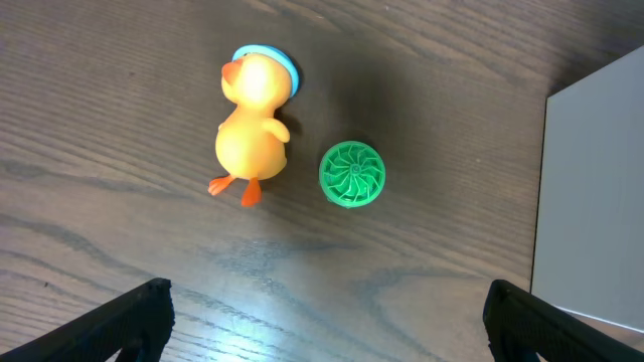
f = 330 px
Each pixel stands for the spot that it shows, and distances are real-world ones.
[INFO] Euclidean distance the point at [185, 63] to the point at [604, 337]: 31 centimetres
[INFO] closer one (the point at [249, 105], the point at [534, 39]): The point at [249, 105]
[INFO] measured depth of the point at [185, 63]: 28 centimetres
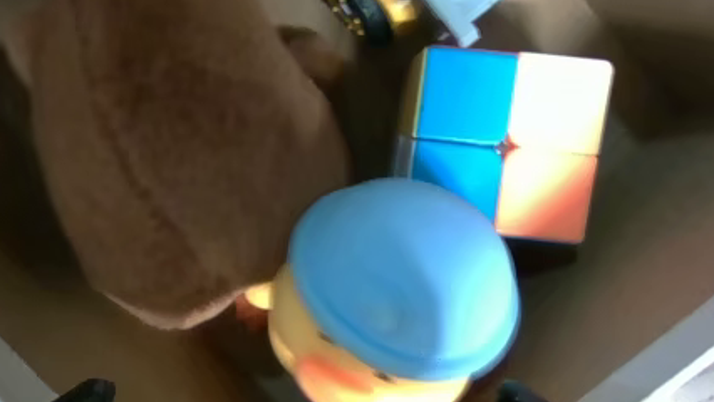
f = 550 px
[INFO] Euclidean distance the point at [615, 282] to the point at [294, 295]: 8 centimetres
[INFO] closer one (the point at [664, 213], the point at [232, 82]): The point at [232, 82]
[INFO] measured depth of the point at [99, 171]: 12 centimetres
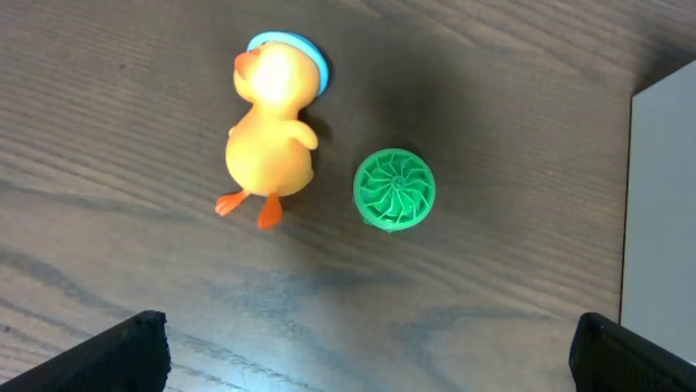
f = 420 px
[INFO] Euclidean distance the point at [398, 246] to the point at [34, 353]: 23 centimetres
[INFO] measured depth of the point at [34, 353]: 26 centimetres
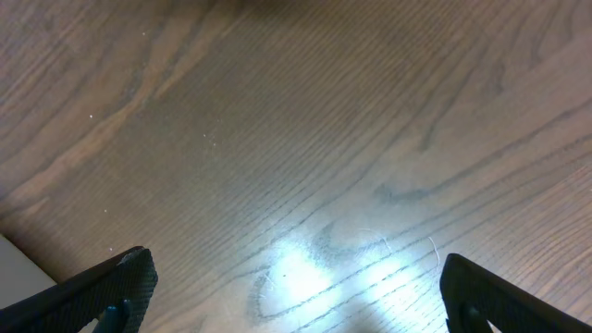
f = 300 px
[INFO] Euclidean distance the point at [191, 235] to the point at [314, 64]: 19 centimetres
[INFO] measured depth of the point at [170, 72]: 25 centimetres
